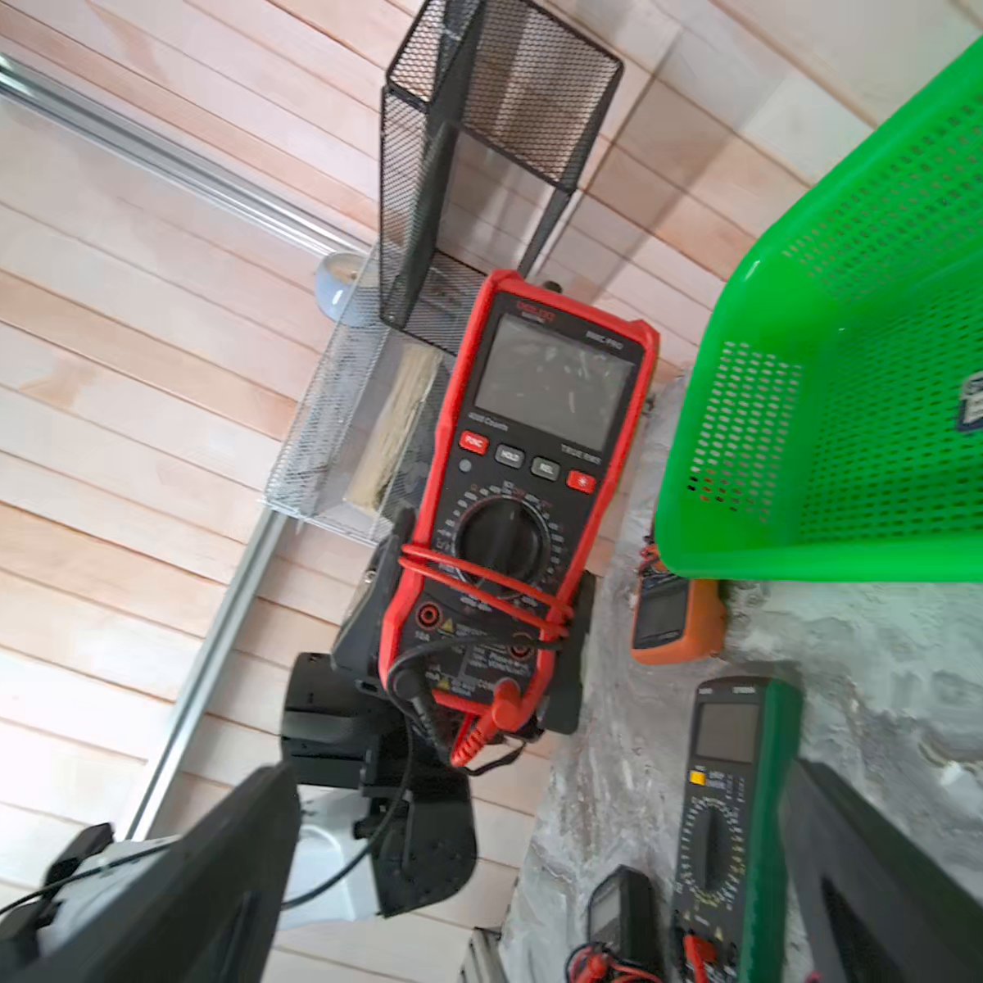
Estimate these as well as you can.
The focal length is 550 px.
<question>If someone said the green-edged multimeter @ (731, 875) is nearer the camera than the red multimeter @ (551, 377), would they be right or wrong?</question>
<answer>Wrong</answer>
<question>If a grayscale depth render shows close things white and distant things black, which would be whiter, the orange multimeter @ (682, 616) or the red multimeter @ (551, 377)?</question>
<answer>The red multimeter</answer>
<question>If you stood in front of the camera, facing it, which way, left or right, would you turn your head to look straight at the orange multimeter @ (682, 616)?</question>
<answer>Left</answer>
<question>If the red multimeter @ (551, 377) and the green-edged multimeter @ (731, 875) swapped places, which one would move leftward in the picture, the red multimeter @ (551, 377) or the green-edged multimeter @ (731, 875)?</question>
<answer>The green-edged multimeter</answer>
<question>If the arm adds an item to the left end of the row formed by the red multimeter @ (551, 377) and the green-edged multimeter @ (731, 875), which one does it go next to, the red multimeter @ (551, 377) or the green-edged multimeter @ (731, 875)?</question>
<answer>The red multimeter</answer>
